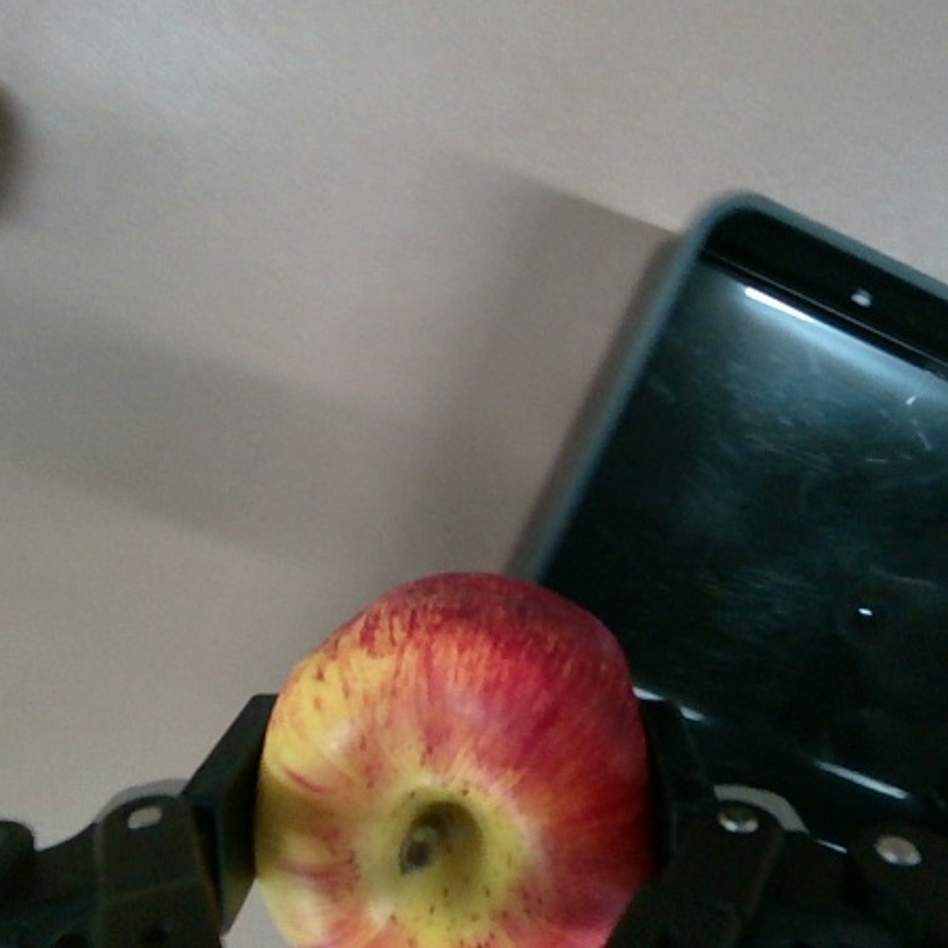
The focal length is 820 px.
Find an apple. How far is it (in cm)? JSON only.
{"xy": [458, 769], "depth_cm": 12.7}
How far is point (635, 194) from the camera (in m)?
0.31
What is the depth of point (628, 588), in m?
0.35
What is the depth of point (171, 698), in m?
0.37
